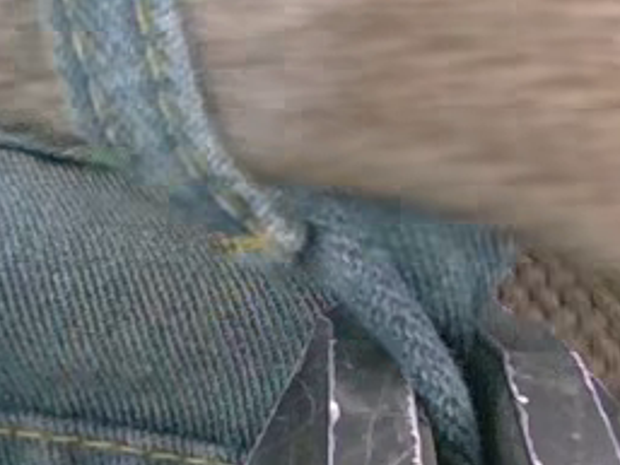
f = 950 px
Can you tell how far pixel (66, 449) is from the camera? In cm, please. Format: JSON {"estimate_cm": 10.4}
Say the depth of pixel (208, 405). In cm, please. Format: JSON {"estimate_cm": 10.1}
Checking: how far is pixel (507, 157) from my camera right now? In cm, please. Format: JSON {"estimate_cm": 8.5}
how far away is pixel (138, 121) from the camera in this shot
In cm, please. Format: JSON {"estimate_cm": 9.2}
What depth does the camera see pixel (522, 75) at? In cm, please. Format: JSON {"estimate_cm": 8.3}
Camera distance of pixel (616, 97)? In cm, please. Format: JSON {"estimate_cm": 8.4}
